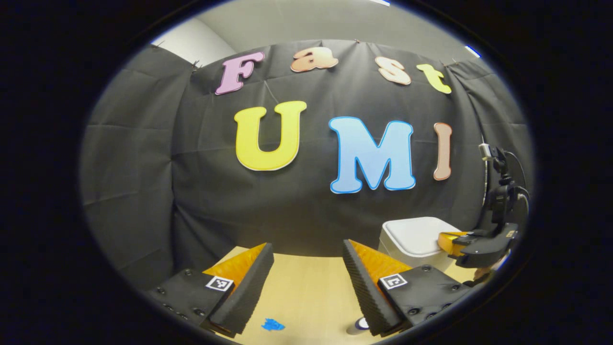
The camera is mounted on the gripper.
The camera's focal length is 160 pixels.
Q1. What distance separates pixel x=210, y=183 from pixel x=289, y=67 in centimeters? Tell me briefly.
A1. Approximately 82.6 cm.

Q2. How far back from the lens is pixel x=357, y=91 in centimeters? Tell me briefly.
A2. 58.9 cm or so.

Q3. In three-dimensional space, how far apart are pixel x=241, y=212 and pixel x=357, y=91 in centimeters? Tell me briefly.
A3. About 85.0 cm apart.

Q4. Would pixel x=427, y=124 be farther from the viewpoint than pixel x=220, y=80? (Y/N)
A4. N.

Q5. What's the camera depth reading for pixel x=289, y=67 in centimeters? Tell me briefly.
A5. Somewhere near 62.9 cm.

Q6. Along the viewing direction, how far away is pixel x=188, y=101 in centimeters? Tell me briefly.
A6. I'd estimate 70.0 cm.

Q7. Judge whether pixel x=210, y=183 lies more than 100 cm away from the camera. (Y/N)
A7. N.

